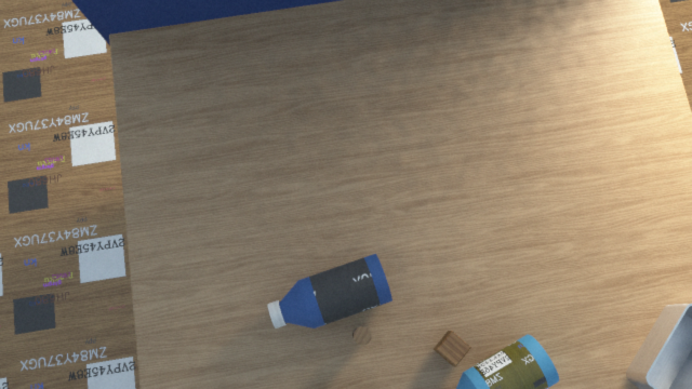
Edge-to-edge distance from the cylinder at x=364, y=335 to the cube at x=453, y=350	8 centimeters
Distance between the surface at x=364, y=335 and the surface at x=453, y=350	12 centimeters
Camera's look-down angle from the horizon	78°
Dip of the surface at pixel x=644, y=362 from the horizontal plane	90°
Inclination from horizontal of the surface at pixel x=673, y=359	0°
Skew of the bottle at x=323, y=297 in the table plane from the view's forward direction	70°
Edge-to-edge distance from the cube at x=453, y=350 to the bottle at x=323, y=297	7 centimeters
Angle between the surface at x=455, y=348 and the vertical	90°
